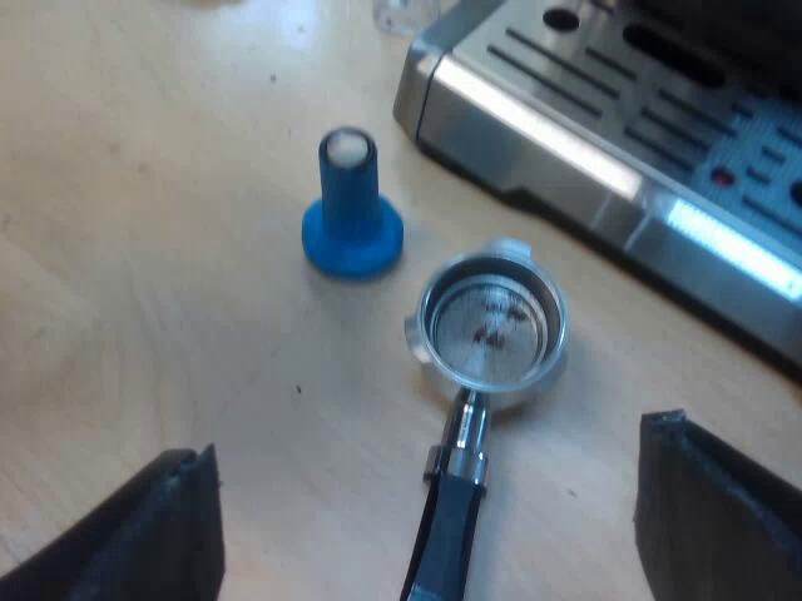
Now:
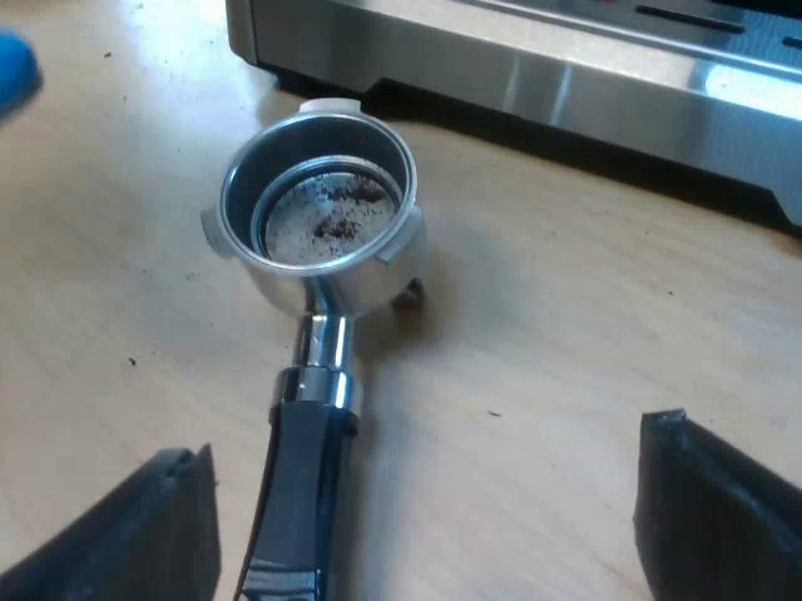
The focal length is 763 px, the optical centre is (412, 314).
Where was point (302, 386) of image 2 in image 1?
[452, 462]
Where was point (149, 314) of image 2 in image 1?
[310, 349]
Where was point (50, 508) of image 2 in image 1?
[235, 500]
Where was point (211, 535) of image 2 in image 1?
on the gripper
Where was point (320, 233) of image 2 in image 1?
[477, 339]
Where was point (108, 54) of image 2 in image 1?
[273, 77]
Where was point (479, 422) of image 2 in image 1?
[560, 496]
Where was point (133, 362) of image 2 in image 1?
[299, 390]
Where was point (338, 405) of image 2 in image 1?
[477, 480]
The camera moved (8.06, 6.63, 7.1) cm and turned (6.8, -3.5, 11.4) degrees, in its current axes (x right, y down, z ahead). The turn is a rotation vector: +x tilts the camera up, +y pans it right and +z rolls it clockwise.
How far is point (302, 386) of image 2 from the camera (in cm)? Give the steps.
In image 1: (452, 462)
Lens distortion: small
Without the rotation = (452, 462) rotated by (-6.8, 3.5, -11.4) degrees = (539, 543)
Parallax in x = 539 - 302 = 237 px
Pixels from centre = 539 - 412 = 127 px
Depth = (focal length * move right - pixels from centre * move ahead) / parallax = (763 * 8.06 - 127 * 7.1) / 237 = (6149.78 - 901.7) / 237 = 5248.08 / 237 = 22.1 cm
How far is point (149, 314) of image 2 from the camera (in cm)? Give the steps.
In image 1: (310, 349)
Lens distortion: small
Without the rotation = (310, 349) rotated by (-6.8, 3.5, -11.4) degrees = (374, 455)
Parallax in x = 374 - 149 = 225 px
Pixels from centre = 374 - 412 = -38 px
Depth = (focal length * move right - pixels from centre * move ahead) / parallax = (763 * 8.06 - (-38) * 7.1) / 225 = (6149.78 - (-269.8)) / 225 = 6419.58 / 225 = 28.5 cm
